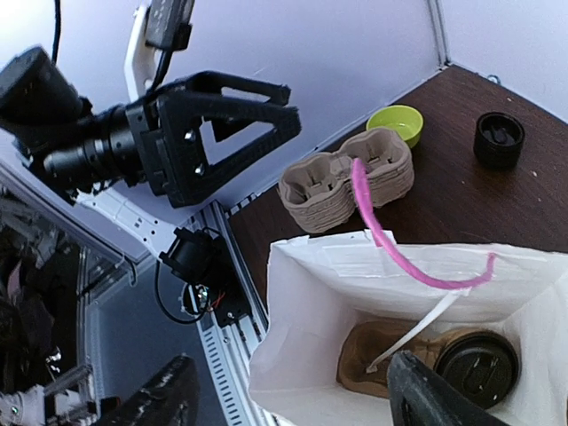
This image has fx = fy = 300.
Between the spot at 197,336 and the spot at 111,162, the greater distance from the camera belongs to the spot at 197,336.
From the viewpoint of this photo, the spot at 270,285 is 8.1 in away.
From the lens, the spot at 114,39 is about 15.9 in away.
Of the spot at 123,90 and the spot at 38,306, the one farther from the camera is the spot at 38,306.
From the lens, the spot at 114,23 is about 15.2 in away.
Taking depth into account, the spot at 111,162 and the spot at 123,90 are 14.6 in apart.
